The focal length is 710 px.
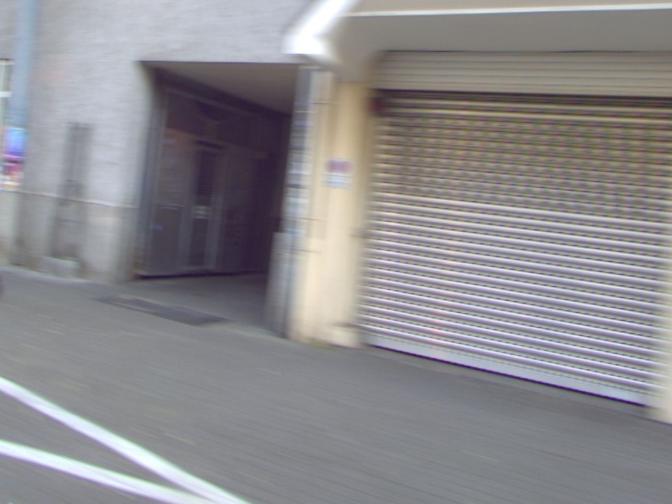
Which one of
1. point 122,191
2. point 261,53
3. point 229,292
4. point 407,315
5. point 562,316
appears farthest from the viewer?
point 229,292

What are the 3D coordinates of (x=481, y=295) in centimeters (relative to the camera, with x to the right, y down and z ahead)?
(141, 41, 727)

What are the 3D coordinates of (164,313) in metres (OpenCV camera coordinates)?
(-1.95, 0.67, 7.87)

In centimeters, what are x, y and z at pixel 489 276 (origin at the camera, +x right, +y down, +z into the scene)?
(148, 23, 727)

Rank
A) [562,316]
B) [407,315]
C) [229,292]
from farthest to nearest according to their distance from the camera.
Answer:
1. [229,292]
2. [407,315]
3. [562,316]

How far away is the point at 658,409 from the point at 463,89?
324 centimetres

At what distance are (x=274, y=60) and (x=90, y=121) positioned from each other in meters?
2.93

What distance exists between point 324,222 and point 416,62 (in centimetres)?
183

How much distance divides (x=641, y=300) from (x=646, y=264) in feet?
1.02

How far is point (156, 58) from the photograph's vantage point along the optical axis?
8908 millimetres

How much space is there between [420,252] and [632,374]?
7.04 ft

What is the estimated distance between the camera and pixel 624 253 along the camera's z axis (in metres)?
6.80

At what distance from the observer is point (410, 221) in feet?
24.7

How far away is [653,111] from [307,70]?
328 cm

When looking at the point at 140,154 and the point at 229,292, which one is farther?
the point at 229,292

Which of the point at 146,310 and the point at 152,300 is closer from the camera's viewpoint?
the point at 146,310

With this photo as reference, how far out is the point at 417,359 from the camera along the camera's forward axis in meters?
7.47

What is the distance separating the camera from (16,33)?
939 centimetres

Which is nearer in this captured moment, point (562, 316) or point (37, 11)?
point (562, 316)

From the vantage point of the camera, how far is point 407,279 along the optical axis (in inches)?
297

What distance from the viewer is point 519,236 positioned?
7.14 metres

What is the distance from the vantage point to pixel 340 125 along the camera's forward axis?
24.3 feet

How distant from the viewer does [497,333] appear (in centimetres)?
722
